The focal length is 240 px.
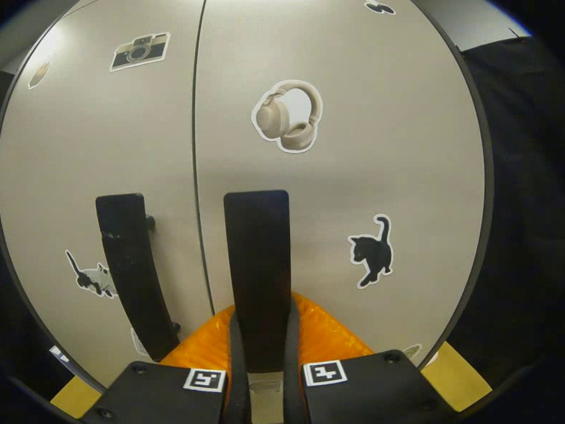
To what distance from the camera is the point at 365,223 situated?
147mm

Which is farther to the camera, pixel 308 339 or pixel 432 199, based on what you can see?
pixel 432 199

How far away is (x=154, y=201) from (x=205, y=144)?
51mm

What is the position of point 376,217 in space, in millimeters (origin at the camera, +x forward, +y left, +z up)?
(147, -64, -4)

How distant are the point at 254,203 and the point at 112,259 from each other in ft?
0.24

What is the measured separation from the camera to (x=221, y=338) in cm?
8.3

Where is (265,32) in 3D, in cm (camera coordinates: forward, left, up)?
(11.8, 0.8, 14.7)

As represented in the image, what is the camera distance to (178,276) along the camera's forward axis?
0.13m

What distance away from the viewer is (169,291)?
12.9 centimetres

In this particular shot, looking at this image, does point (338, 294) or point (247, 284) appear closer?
point (247, 284)

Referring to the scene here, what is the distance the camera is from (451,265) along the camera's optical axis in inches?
6.63

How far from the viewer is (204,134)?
124mm

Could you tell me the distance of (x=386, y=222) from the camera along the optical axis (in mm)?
149

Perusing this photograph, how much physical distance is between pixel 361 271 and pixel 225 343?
108 millimetres

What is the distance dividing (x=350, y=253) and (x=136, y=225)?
0.421ft

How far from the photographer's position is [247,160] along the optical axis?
0.13m

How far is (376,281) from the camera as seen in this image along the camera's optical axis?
0.15m

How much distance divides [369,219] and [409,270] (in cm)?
6.6

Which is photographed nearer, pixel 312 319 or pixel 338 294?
pixel 312 319

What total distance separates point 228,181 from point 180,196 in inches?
1.23

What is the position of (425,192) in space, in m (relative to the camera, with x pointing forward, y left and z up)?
(0.152, -0.110, 0.016)
